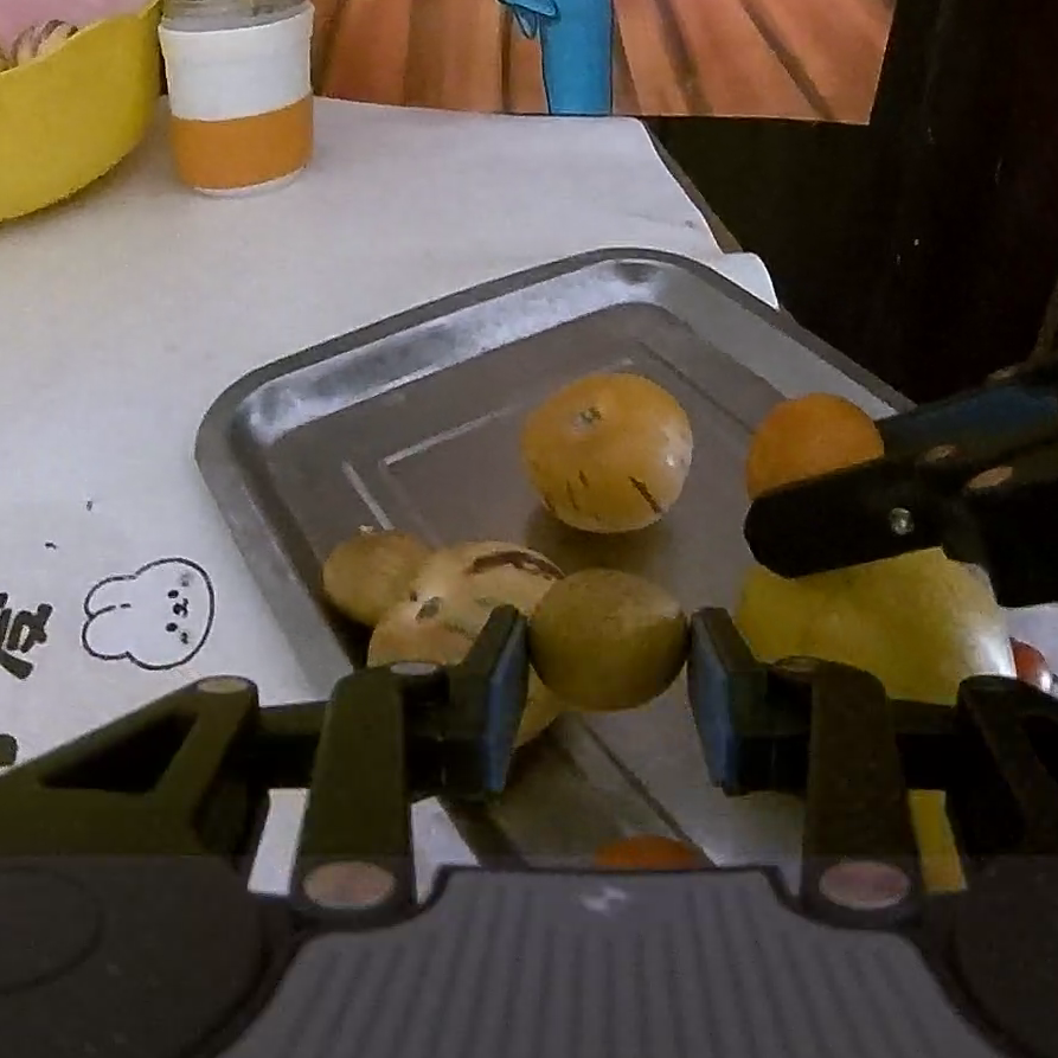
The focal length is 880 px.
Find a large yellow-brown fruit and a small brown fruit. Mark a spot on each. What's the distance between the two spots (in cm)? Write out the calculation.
Large yellow-brown fruit: at (604, 448), depth ≈ 23.5 cm
Small brown fruit: at (610, 640), depth ≈ 15.0 cm
Gap across the image ≈ 3.0 cm
Depth gap = 23.5 - 15.0 = 8.5 cm
Distance = sqrt(gap across the image^2 + depth gap^2) = sqrt(3.0^2 + 8.5^2) = 9.0 cm
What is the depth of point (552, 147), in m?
0.509
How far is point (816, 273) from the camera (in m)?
1.005
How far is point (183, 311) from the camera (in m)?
0.339
